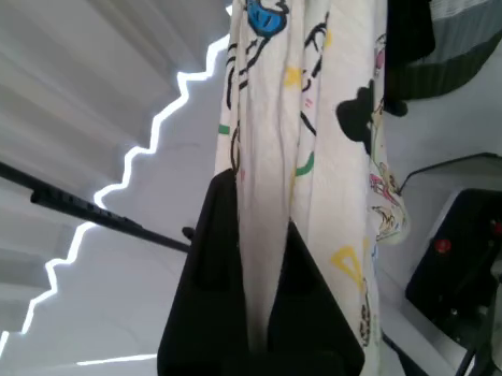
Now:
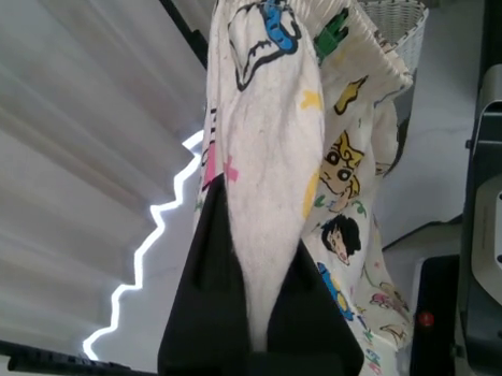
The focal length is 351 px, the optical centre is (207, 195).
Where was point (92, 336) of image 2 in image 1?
[104, 190]
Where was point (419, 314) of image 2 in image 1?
[436, 240]
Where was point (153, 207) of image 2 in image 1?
[180, 74]
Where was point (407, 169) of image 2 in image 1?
[473, 91]
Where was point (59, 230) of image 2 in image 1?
[82, 77]
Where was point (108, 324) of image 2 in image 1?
[119, 182]
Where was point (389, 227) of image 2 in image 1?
[431, 151]
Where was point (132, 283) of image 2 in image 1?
[147, 146]
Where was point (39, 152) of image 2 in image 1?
out of view
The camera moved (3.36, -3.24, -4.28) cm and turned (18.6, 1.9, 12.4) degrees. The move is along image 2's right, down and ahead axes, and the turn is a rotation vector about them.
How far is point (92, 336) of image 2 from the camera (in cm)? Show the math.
In image 1: (104, 190)
Lens distortion: small
Without the rotation = (104, 190) rotated by (-18.6, -1.9, -12.4) degrees = (99, 333)
Disparity in x = 99 - 92 = 7 px, too small to triangulate
Estimated depth ≈ 135.7 cm
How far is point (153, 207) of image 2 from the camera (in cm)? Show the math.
In image 1: (180, 74)
Lens distortion: small
Without the rotation = (180, 74) rotated by (-18.6, -1.9, -12.4) degrees = (158, 201)
Disparity in y = 201 - 207 = -6 px, too small to triangulate
Estimated depth ≈ 149.9 cm
